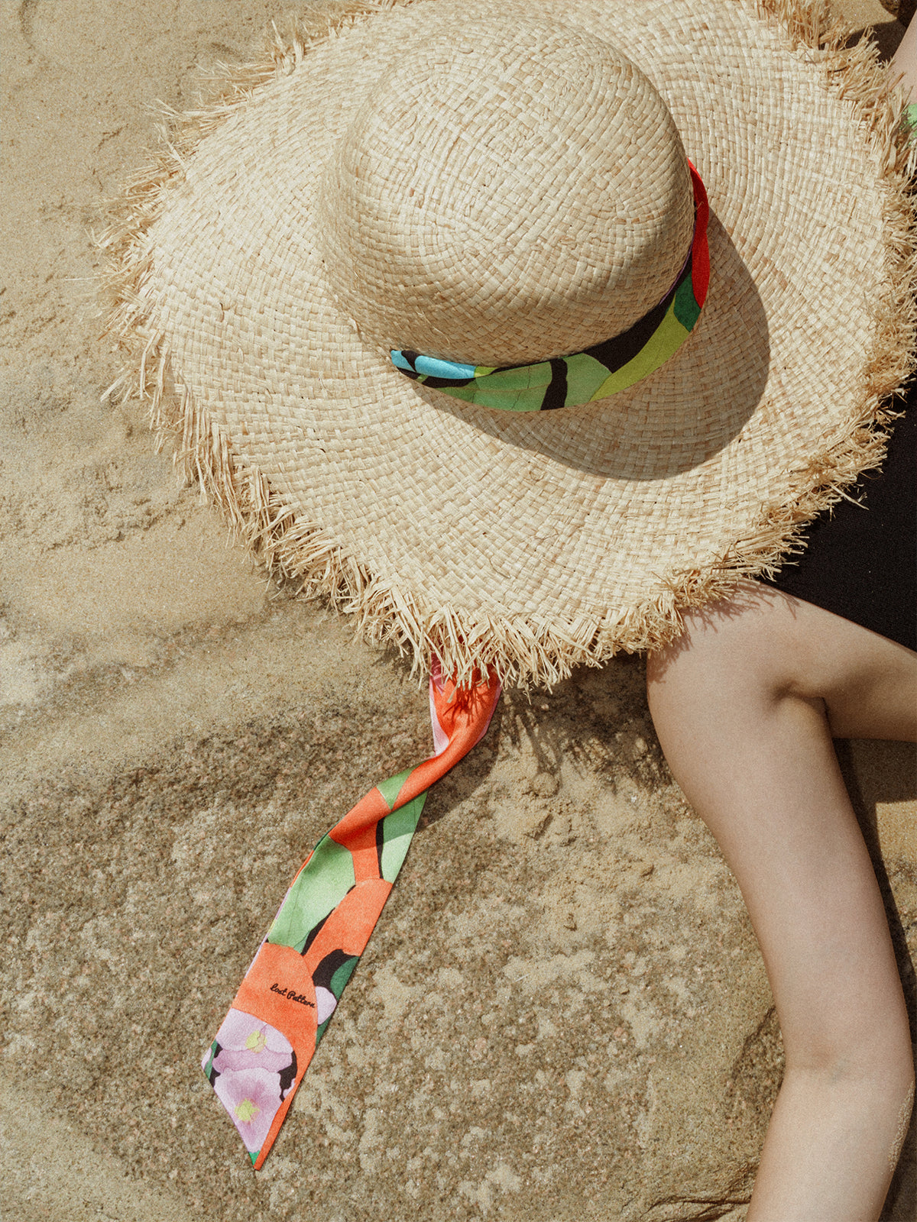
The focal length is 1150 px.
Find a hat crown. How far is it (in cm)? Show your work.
Location: (504, 197)
Opposite edges: (328, 263), (676, 131)
Size in the image = √((676 − 328)² + (263 − 131)²) = 372 px
Real size ≈ 18.0 cm
Depth = focal length × real size ÷ size in the image = 1150 × 18.0 ÷ 372 = 55.6 cm
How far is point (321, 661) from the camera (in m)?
0.777
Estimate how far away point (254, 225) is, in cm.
66.0
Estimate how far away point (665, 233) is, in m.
0.562
